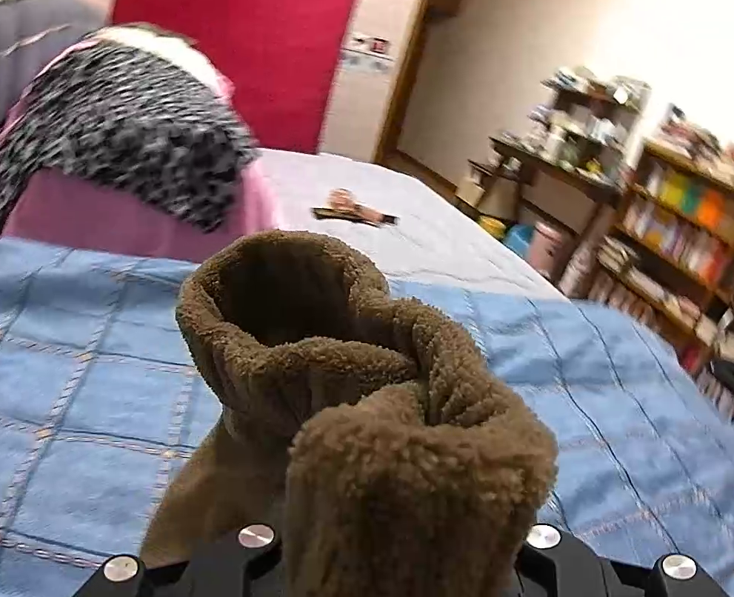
Operator: The spot at pixel (689, 303) and the spot at pixel (287, 215): which of them is farther from the lens?
Robot: Measured from the camera, the farther of the spot at pixel (689, 303) and the spot at pixel (287, 215) is the spot at pixel (689, 303).
Operator: The spot at pixel (370, 21) and the spot at pixel (698, 487): which of them is farther from the lens?
Robot: Measured from the camera, the farther of the spot at pixel (370, 21) and the spot at pixel (698, 487) is the spot at pixel (370, 21).
Operator: The spot at pixel (612, 229) and the spot at pixel (440, 58): which of them is farther from the lens?
Robot: Measured from the camera, the farther of the spot at pixel (612, 229) and the spot at pixel (440, 58) is the spot at pixel (440, 58).
